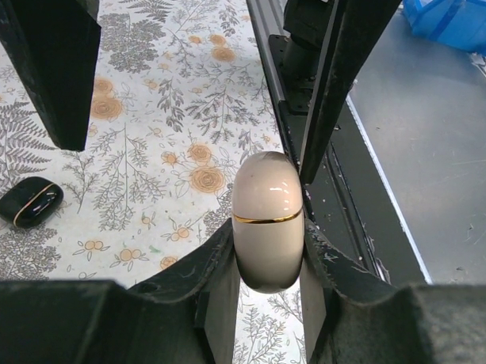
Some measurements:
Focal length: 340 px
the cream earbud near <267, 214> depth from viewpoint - 0.10 meters
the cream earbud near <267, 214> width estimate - 0.02 meters
